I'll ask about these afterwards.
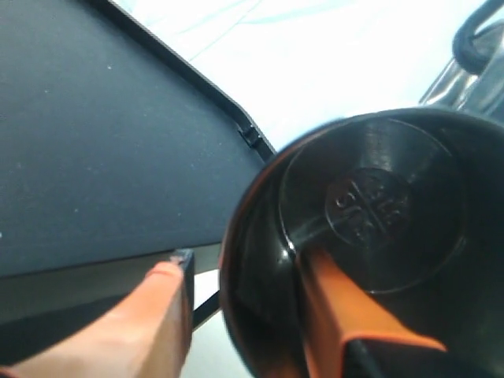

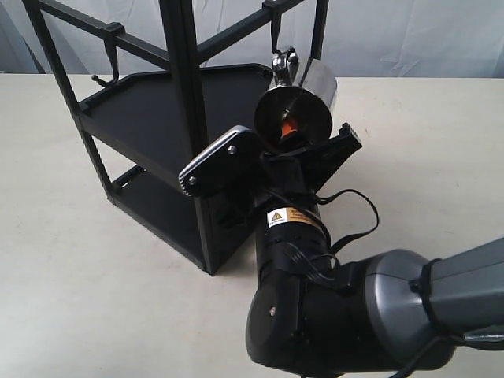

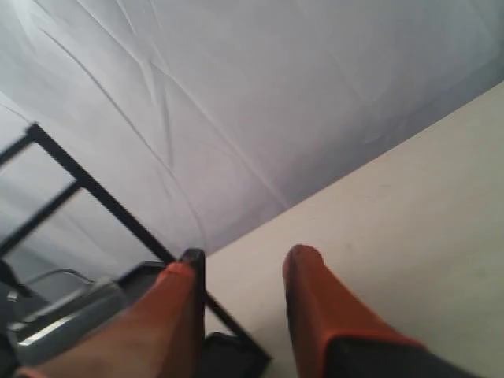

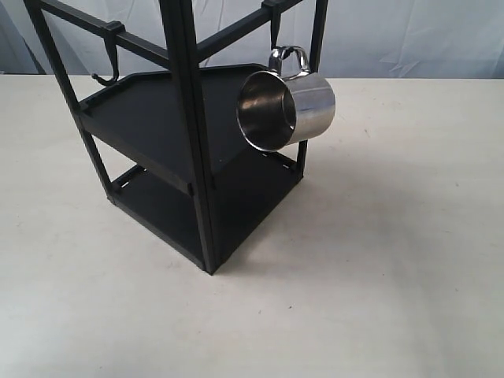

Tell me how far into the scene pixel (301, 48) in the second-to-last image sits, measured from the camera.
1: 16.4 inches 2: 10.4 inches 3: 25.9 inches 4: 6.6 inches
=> 3
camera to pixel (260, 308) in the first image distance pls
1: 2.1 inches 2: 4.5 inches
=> 2
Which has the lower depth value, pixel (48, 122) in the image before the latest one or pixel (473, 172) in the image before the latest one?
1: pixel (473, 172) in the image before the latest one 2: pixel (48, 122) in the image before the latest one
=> 1
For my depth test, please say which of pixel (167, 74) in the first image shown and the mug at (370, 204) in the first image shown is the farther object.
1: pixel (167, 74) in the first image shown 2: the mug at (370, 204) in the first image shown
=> 1
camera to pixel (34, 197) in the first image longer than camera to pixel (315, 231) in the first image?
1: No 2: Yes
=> 1
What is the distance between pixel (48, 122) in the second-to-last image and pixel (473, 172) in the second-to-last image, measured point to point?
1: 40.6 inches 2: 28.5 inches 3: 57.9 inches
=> 2
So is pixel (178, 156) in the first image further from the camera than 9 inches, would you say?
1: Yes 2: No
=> 2
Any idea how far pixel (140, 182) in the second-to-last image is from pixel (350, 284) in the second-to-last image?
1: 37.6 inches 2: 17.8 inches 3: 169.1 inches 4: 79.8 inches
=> 2
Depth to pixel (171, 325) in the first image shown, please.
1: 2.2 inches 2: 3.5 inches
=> 2
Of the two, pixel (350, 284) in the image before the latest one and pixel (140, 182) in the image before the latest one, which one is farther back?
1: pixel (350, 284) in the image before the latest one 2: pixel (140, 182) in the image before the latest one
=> 2
